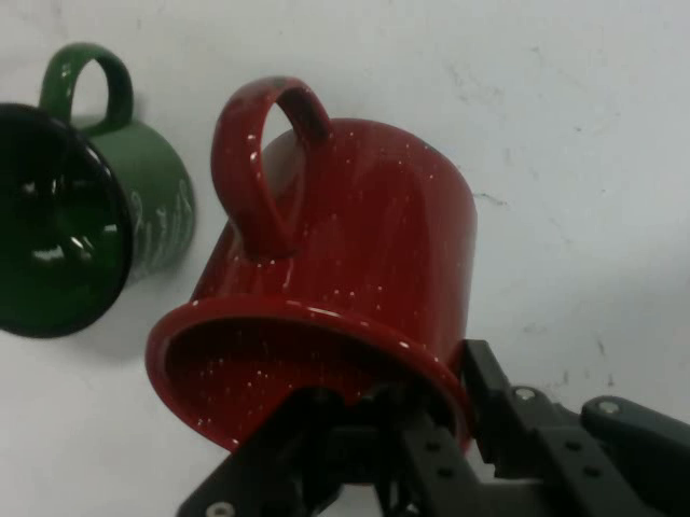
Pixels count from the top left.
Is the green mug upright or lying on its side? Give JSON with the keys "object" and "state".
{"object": "green mug", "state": "lying on its side"}
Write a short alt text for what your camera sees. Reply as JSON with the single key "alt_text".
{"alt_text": "A black robotic gripper at the rim of a speckled red mug, with a green mug beside it on a white surface"}
If I'm looking through this camera, how far away is the green mug at (80,226)?
33.0 cm
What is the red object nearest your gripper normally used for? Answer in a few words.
Drinking beverages
How far from the camera would you say the spot at pixel (474,89) is?
29.1 cm
